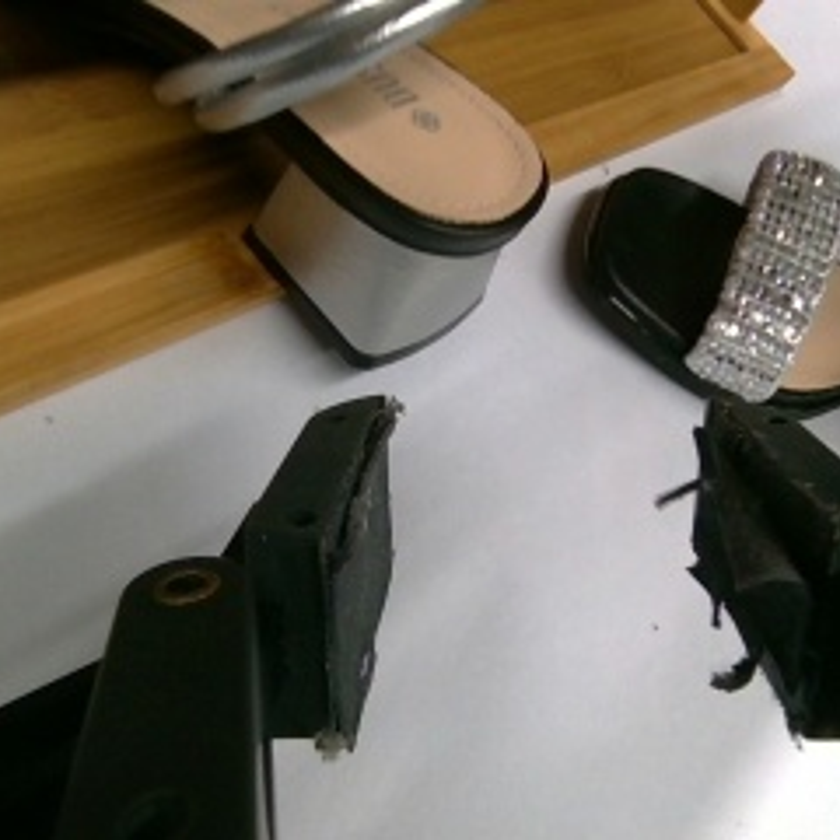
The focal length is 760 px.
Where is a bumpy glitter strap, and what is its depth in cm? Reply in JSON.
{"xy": [789, 236], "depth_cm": 24.1}
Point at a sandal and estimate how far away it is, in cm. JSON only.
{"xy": [414, 183], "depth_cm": 15.9}
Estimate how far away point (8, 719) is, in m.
0.064
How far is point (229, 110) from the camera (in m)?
0.129
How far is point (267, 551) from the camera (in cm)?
7.3
